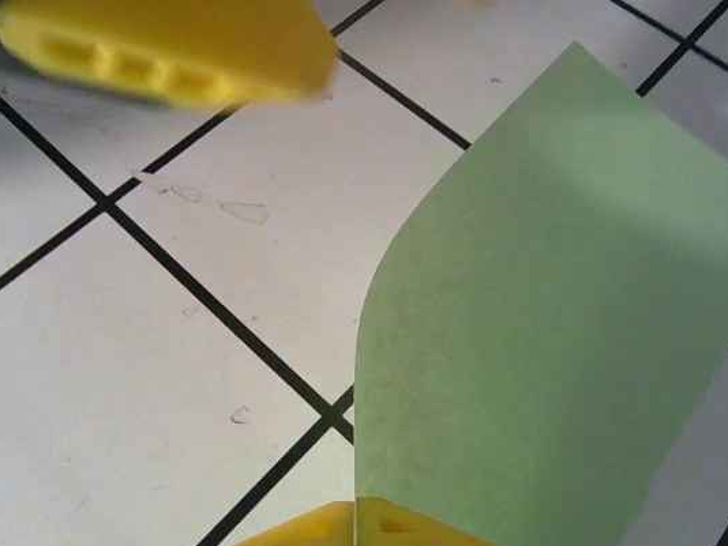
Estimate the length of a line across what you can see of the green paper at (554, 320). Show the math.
True size ~ 10.1 cm
Edges: (401, 231), (696, 403)
Apparent size = sqrt((696 - 401)**2 + (403 - 231)**2) = 341 px
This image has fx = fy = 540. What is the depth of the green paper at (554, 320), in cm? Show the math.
Depth = focal length * true size / apparent size = 540 * 10.1 / 341 = 16.0 cm
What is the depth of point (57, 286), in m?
0.16
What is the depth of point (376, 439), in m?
0.15
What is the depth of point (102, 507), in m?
0.14
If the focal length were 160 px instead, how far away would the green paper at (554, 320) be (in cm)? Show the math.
Depth = focal length * true size / apparent size = 160 * 10.1 / 341 = 4.7 cm
